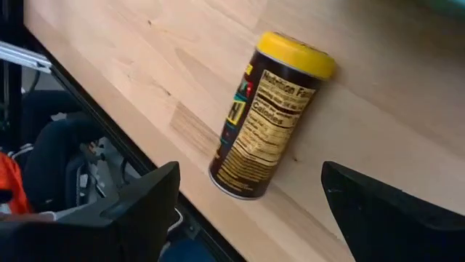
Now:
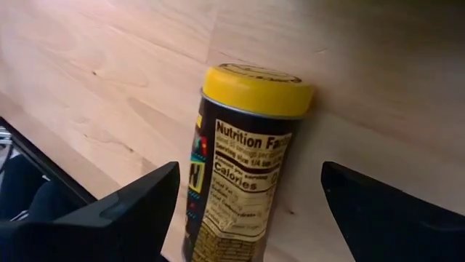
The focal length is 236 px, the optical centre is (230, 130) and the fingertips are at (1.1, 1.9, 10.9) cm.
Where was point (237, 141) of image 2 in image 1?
[276, 87]
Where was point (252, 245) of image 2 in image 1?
[266, 168]
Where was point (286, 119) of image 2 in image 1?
[315, 78]
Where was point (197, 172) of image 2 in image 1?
[237, 109]
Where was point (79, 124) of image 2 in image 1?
[123, 64]
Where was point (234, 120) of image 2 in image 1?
[279, 71]
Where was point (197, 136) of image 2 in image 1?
[244, 81]
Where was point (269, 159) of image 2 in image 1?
[296, 104]
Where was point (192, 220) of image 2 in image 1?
[224, 145]
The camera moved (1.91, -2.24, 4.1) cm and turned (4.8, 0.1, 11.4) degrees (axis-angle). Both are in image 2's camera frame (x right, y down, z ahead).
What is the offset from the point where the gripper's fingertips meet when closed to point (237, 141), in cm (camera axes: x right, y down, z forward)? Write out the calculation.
In image 1: (276, 87)
Lens distortion: small
Corrected for the turn = (276, 87) rotated by (-4.8, -0.1, -11.4) degrees = (268, 99)
Parallax in y = 99 - 141 = -42 px
Pixels from centre = 99 - 130 = -31 px
Depth = (focal length * move down - pixels from centre * move ahead) / parallax = (236 * (-2.24) - (-31) * 4.1) / (-42) = (-528.64 - (-127.1)) / (-42) = -401.54 / (-42) = 9.6 cm
Right of the camera = (x - centre x) * depth / focal length = (237 - 230) * 9.6 / 236 = 0.3 cm
Down from the camera = (y - centre y) * depth / focal length = (141 - 130) * 9.6 / 236 = 0.4 cm
Offset = (right, down, depth) - fingertips = (0.3, 0.4, 9.6) - (1.1, 1.9, 10.9) = (-0.8, -1.5, -1.3) cm
Would closing now pinch that exact spot? maybe
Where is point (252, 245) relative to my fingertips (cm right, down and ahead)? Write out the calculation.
In image 1: (266, 168)
Lens distortion: small
Corrected for the turn = (266, 168) rotated by (-4.8, -0.1, -11.4) degrees = (275, 180)
Parallax in y = 180 - 245 = -65 px
Pixels from centre = 180 - 130 = 50 px
Depth = (focal length * move down - pixels from centre * move ahead) / parallax = (236 * (-2.24) - 50 * 4.1) / (-65) = (-528.64 - 205) / (-65) = -733.64 / (-65) = 11.3 cm
Right of the camera = (x - centre x) * depth / focal length = (252 - 230) * 11.3 / 236 = 1.1 cm
Down from the camera = (y - centre y) * depth / focal length = (245 - 130) * 11.3 / 236 = 5.5 cm
Offset = (right, down, depth) - fingertips = (1.1, 5.5, 11.3) - (1.1, 1.9, 10.9) = (0.0, 3.6, 0.4) cm
Would closing now pinch that exact spot? no
